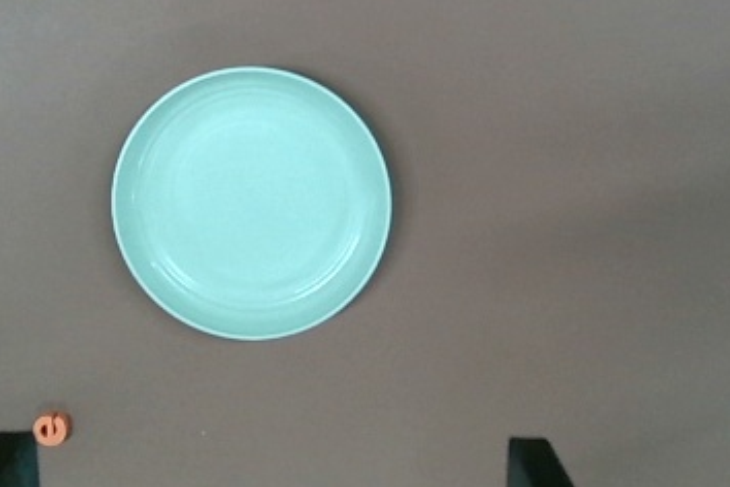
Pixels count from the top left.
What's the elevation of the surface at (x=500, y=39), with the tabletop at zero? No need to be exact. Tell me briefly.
Relative to the tabletop, the height of the surface at (x=500, y=39) is 0 cm.
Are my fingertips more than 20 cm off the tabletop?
yes
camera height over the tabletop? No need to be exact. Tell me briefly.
The lens's height over the tabletop is 58 cm.
